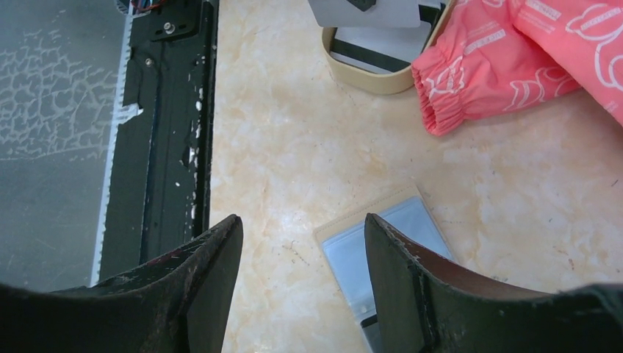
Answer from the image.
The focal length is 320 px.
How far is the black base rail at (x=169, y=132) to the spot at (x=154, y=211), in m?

They're about 0.093 m apart.

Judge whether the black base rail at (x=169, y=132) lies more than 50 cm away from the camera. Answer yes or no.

No

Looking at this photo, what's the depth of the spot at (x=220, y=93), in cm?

The spot at (x=220, y=93) sits about 36.9 cm away.

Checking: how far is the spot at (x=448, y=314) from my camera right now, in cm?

Estimated at 6.2 cm.

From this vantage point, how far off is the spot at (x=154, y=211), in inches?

About 13.9 in from the camera.

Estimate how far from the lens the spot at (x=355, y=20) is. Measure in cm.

25.5 cm from the camera.

